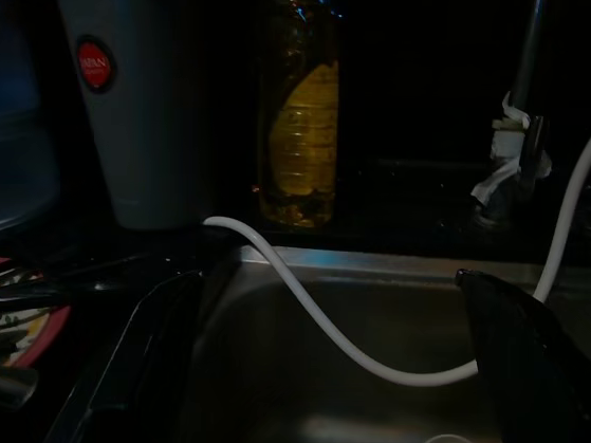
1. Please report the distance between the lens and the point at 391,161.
474 mm
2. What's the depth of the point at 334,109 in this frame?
411 mm
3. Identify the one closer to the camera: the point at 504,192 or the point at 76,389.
the point at 76,389
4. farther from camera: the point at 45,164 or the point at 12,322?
the point at 45,164
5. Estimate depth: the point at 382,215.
460 mm
